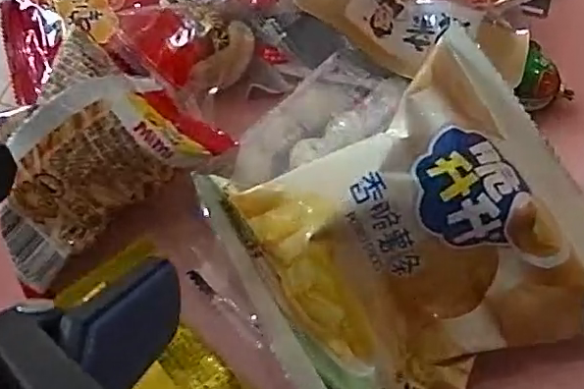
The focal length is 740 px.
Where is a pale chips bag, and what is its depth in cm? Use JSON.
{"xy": [435, 242], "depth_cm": 18.9}
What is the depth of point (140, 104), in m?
0.243
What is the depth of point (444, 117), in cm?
20.0
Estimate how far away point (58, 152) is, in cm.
22.6
